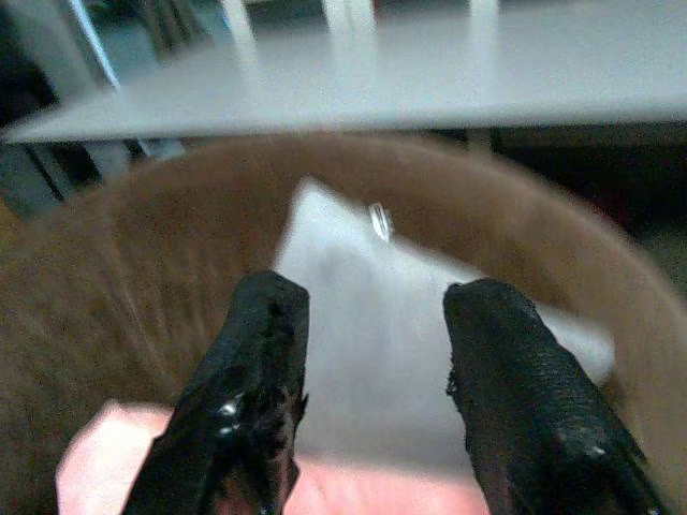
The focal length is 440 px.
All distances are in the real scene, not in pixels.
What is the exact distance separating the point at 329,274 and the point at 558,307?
191 mm

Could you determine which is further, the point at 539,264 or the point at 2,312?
the point at 2,312

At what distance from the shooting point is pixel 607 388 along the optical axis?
1.025 feet

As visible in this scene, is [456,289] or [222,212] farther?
[222,212]

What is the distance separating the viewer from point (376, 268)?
1.080 feet

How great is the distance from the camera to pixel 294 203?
0.50 metres

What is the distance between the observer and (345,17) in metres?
1.12

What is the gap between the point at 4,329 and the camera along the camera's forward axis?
1.715ft

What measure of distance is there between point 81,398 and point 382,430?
463 mm

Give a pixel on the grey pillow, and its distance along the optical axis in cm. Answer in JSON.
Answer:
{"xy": [365, 323], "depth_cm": 30.2}

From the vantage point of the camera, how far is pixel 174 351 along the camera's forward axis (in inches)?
22.22

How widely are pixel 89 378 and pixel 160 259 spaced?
18.1 centimetres

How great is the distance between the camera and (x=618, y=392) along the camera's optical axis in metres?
0.31

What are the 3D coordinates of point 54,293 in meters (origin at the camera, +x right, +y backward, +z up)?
(-0.364, -0.541, -0.047)

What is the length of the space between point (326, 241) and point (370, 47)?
0.80 m

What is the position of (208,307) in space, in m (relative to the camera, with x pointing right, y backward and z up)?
(-0.170, -0.538, -0.064)

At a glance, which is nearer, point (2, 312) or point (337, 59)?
point (2, 312)

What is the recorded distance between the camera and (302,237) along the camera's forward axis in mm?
404
